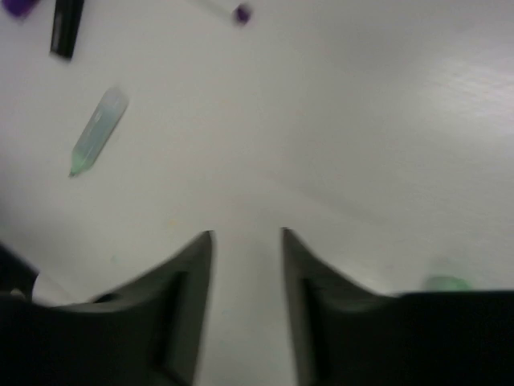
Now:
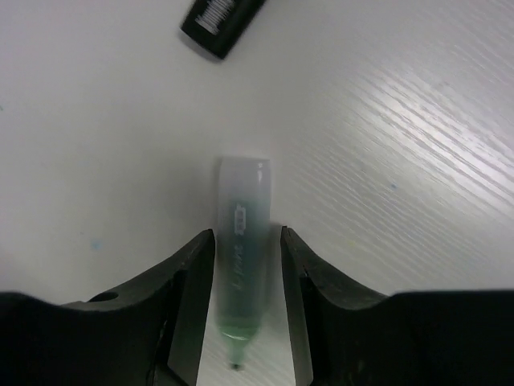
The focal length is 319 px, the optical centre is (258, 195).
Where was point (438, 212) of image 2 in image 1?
[159, 89]
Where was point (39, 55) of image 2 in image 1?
[17, 78]
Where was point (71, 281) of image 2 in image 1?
[44, 176]
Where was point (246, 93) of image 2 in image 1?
[80, 64]
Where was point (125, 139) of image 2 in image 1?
[48, 102]
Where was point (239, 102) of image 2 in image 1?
[79, 69]
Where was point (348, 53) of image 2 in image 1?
[108, 29]
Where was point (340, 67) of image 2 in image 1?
[107, 37]
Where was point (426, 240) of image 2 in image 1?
[158, 106]
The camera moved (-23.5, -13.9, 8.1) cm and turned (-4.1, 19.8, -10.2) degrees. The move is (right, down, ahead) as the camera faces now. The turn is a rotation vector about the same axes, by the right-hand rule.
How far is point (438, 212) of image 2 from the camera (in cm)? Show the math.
In image 1: (159, 89)
Lens distortion: small
Corrected for the turn = (159, 89) rotated by (4.1, -19.8, 10.2) degrees = (41, 9)
Parallax in x = 41 - 438 = -397 px
Pixels from centre = 41 - 258 = -217 px
Depth = (focal length · move right - pixels from centre · move ahead) / parallax = (319 · (-23.5) - (-217) · 8.1) / (-397) = (-7496.5 - (-1757.7)) / (-397) = -5738.8 / (-397) = 14.5 cm
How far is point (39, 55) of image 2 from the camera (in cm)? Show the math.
In image 1: (17, 78)
Lens distortion: small
Corrected for the turn = (17, 78) rotated by (4.1, -19.8, 10.2) degrees = (-203, -84)
Parallax in x = -203 - 39 = -242 px
Pixels from centre = -203 - 258 = -461 px
Depth = (focal length · move right - pixels from centre · move ahead) / parallax = (319 · (-23.5) - (-461) · 8.1) / (-242) = (-7496.5 - (-3734.1)) / (-242) = -3762.4 / (-242) = 15.5 cm
